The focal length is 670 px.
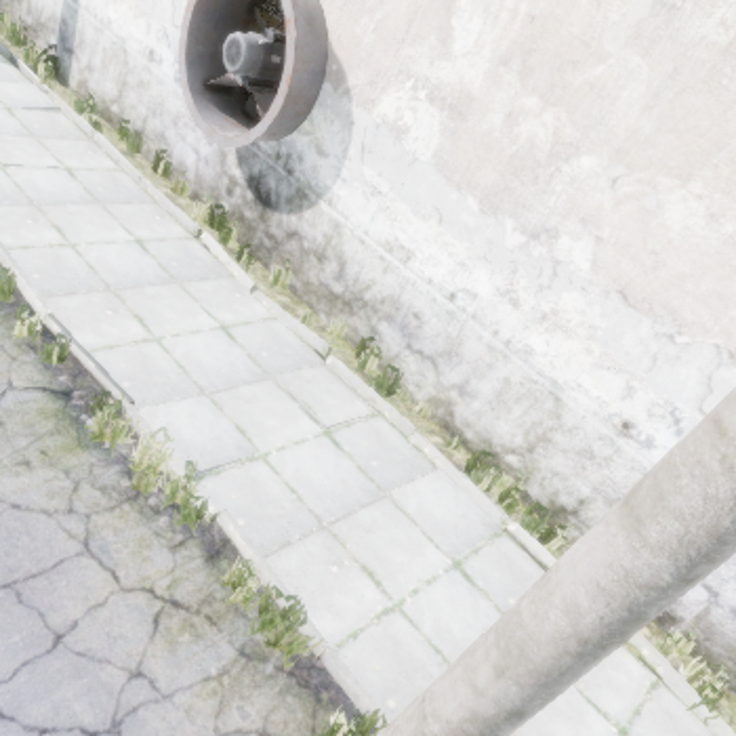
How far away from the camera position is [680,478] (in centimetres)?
254

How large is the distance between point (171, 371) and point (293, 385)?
1.46 metres

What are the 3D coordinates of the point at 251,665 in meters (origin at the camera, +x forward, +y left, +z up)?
(4.86, 0.90, -2.28)

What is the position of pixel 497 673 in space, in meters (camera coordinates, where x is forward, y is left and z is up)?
(3.08, -0.58, -1.42)

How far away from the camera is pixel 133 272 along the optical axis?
334 inches

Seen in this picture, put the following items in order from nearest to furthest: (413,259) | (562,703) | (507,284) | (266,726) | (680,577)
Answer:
(680,577) → (266,726) → (562,703) → (507,284) → (413,259)

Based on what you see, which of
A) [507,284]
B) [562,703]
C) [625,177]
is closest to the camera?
[562,703]

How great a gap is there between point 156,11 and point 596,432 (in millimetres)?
8963

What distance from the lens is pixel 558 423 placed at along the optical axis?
7.75 meters

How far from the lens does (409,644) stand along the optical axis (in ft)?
18.7

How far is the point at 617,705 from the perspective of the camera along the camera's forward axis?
20.4ft

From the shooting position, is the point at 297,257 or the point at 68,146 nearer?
the point at 297,257

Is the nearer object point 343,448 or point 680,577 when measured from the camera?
point 680,577

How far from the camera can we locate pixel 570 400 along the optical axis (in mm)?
7629

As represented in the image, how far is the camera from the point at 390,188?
8.59 m

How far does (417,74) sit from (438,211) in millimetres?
1516

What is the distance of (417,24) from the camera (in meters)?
8.04

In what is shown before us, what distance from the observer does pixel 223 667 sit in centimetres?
474

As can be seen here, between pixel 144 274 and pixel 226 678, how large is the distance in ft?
18.2

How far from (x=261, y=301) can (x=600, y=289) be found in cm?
426

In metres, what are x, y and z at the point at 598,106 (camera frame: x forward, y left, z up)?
(7.04, -2.11, 2.43)

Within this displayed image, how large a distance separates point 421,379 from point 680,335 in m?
2.96

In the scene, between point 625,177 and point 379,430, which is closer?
point 625,177
